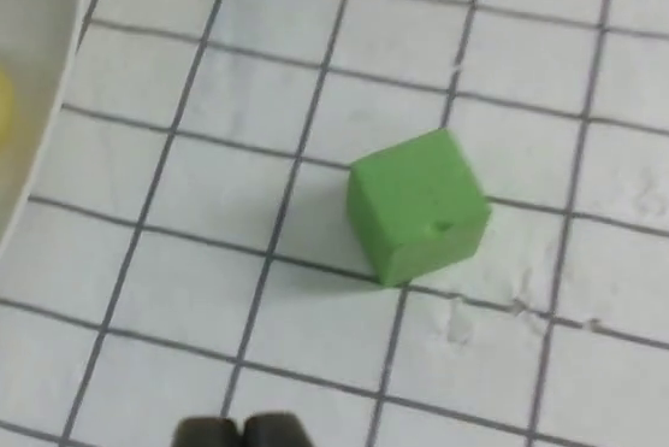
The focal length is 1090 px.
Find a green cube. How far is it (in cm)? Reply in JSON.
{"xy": [416, 205], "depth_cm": 34.6}
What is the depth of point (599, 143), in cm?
39.1
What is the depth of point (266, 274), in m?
0.379
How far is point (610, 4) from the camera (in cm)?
41.6
